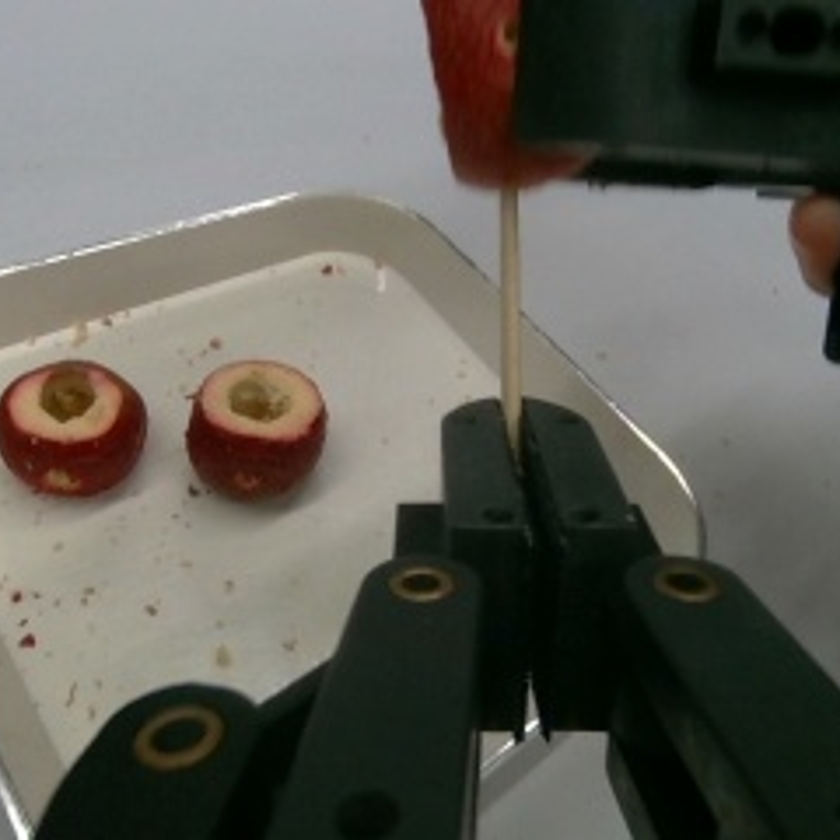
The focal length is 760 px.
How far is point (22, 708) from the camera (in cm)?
13.3
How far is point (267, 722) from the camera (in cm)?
6.1
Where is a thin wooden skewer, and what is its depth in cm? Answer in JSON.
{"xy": [509, 190], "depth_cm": 9.7}
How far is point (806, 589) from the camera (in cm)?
19.7
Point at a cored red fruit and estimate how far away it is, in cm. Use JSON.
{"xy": [71, 411], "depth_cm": 15.8}
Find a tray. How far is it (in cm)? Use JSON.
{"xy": [113, 596], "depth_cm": 15.1}
